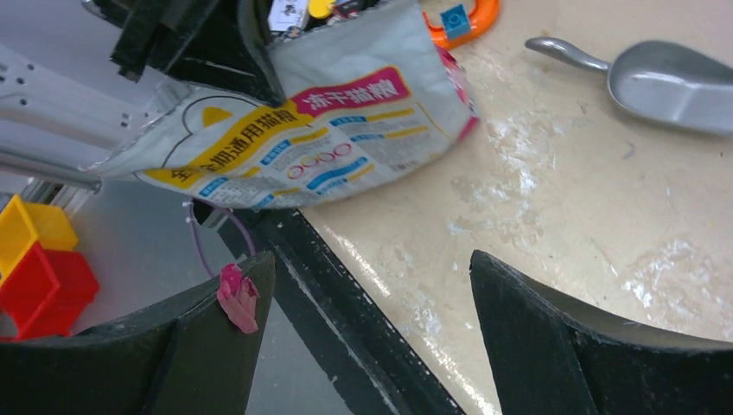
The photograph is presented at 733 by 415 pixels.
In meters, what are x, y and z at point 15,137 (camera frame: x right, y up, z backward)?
(-0.610, 0.128, -0.633)

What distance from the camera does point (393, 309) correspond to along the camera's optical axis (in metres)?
0.479

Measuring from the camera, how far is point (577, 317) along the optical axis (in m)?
0.085

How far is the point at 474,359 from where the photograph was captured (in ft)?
1.414

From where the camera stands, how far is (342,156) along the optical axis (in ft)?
1.202

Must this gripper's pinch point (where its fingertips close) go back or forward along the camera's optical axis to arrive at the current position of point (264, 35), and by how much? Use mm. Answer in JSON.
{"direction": "forward", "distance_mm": 76}

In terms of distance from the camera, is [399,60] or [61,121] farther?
[61,121]

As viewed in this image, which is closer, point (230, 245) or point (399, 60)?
point (399, 60)

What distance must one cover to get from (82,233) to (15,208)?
0.398 feet

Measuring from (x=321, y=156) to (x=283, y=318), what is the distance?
277 mm

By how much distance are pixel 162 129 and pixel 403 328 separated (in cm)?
34.3

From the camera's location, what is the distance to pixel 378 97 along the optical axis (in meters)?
0.276

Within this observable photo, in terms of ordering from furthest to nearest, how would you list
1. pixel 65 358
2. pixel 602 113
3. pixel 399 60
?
1. pixel 602 113
2. pixel 399 60
3. pixel 65 358

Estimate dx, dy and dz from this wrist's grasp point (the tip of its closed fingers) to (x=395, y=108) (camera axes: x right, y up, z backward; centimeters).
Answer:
(1.9, 10.7, -14.4)

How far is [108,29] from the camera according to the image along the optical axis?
619mm

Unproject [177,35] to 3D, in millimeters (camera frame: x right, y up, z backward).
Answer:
(-102, 92, -193)

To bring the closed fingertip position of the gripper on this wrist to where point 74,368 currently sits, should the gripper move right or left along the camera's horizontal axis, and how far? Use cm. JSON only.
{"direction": "left", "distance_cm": 3.8}

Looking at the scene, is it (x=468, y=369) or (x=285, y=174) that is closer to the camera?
(x=285, y=174)

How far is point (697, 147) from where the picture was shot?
0.384m

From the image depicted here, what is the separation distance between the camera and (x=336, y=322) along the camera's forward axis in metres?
0.501

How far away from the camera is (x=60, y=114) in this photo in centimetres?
37.0

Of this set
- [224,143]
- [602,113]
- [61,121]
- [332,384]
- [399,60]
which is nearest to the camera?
[399,60]

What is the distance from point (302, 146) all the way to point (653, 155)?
1.208ft

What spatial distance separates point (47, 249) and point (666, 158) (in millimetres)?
972

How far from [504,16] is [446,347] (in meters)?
0.430

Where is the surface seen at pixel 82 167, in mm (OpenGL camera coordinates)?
(-586, 92, -747)

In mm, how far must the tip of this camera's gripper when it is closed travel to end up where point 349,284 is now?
366
